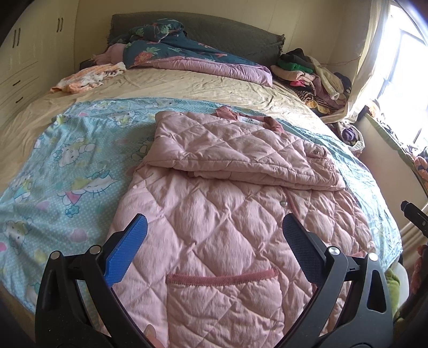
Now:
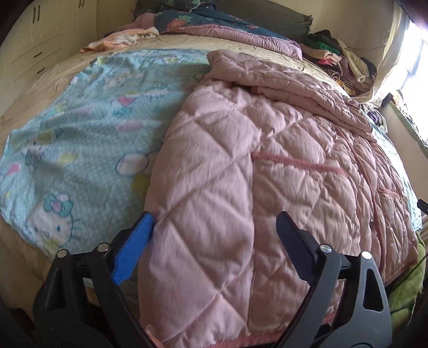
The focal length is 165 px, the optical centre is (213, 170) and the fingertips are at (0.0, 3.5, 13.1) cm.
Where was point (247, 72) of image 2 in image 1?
[181, 157]
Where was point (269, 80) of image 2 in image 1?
[206, 164]
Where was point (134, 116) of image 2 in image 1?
[81, 217]
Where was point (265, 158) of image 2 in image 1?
[177, 282]
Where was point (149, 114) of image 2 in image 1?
[93, 214]
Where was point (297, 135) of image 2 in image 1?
[220, 245]
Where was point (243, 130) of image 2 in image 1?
[159, 254]
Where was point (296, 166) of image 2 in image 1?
[208, 286]
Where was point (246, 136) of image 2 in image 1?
[162, 260]
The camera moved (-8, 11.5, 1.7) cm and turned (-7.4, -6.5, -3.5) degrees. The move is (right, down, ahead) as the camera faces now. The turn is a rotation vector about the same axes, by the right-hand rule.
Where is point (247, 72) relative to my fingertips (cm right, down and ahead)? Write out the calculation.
Match in image 1: (181, 157)
Lens distortion: too large to triangulate
Depth by eye ~ 25.3 cm
Right of the camera ~ 5.9 cm
Down from the camera ~ -17.3 cm
From the fingertips = (right, down, depth) - fingertips = (5.9, -17.3, 25.3) - (0.0, 3.5, 13.1) = (5.9, -20.8, 12.2) cm
Would the fingertips close on that exact spot? no
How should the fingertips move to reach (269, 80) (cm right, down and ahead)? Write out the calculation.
Match in image 1: (206, 164)
Lens distortion: too large to triangulate
Depth by eye ~ 25.1 cm
Right of the camera ~ 10.0 cm
Down from the camera ~ -16.0 cm
From the fingertips = (right, down, depth) - fingertips = (10.0, -16.0, 25.1) - (0.0, 3.5, 13.1) = (10.0, -19.5, 12.0) cm
Would the fingertips close on that exact spot? no
